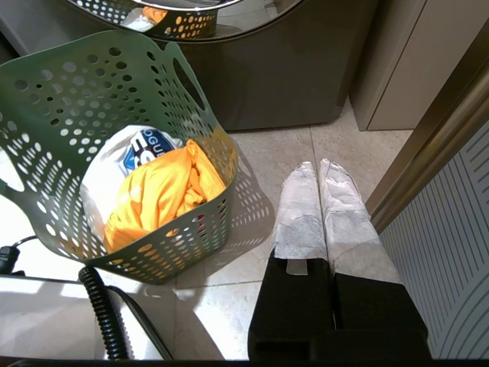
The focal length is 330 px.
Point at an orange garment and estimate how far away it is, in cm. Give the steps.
Pixel: (156, 193)
Opposite edges: (105, 221), (211, 163)
Apparent span = sqrt((211 - 105)^2 + (221 - 163)^2) = 121 px
Real span: about 22.4 cm
Distance from the camera = focal length * real span / apparent span = 330 * 22.4 / 121 = 61.1 cm
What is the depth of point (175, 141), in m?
0.712
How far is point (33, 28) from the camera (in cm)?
56.3
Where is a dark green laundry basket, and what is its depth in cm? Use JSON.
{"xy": [63, 101], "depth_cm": 60.7}
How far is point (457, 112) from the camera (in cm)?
33.8
